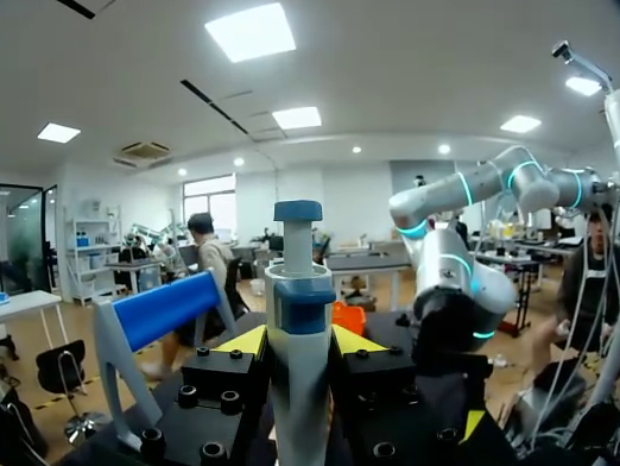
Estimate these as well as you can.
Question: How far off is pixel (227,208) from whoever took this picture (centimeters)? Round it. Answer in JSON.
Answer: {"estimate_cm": 576}

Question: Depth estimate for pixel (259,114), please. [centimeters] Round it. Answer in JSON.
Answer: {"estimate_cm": 312}

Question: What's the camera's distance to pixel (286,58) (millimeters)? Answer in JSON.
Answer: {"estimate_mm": 1947}

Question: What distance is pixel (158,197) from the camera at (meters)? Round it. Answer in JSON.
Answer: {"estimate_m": 5.38}

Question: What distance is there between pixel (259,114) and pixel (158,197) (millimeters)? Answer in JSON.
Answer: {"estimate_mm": 3864}

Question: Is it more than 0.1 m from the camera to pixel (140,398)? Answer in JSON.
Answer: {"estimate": true}

